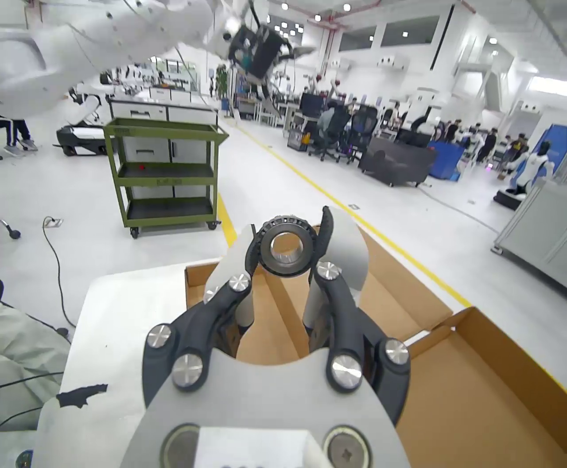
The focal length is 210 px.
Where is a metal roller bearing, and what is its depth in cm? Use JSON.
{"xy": [294, 263], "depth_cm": 12.1}
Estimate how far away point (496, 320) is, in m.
1.41
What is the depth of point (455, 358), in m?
0.29
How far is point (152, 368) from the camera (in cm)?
6.4
